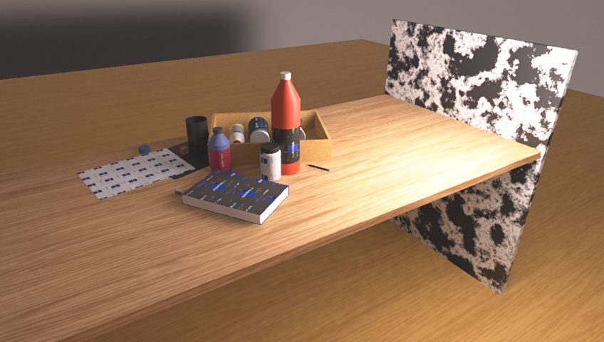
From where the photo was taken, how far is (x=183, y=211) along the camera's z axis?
3.655 feet

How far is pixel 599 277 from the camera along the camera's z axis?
1.91 m

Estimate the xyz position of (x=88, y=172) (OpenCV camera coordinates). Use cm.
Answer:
(-66.8, 0.3, 130.9)

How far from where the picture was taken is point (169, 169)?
4.371ft

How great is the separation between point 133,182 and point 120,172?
0.09 m

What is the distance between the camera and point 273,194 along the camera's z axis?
1.14m

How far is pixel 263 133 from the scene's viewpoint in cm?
143.8

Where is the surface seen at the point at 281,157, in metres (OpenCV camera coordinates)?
(-0.062, -0.042, 1.276)

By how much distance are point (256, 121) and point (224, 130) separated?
0.17 meters

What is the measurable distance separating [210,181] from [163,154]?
0.32 metres

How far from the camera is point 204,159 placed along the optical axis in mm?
1400

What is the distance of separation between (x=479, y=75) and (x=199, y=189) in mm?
1160

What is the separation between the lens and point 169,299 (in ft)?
2.76

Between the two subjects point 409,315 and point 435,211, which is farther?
point 435,211

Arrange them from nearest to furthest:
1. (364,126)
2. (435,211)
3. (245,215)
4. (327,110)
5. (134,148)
(245,215)
(134,148)
(364,126)
(327,110)
(435,211)

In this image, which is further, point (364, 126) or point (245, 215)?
point (364, 126)

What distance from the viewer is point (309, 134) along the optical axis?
159.8 centimetres
